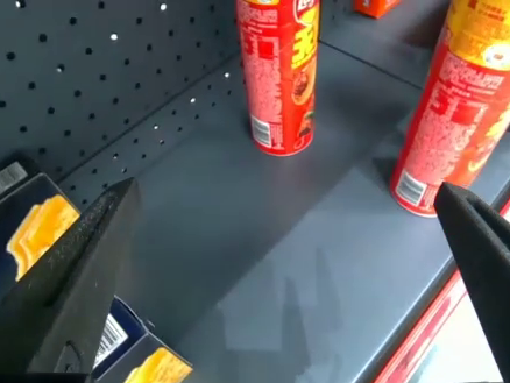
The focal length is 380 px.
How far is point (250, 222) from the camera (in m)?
0.361
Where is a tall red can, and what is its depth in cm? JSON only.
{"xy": [278, 22], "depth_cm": 28.0}
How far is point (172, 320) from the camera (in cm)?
31.5
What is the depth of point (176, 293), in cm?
32.8
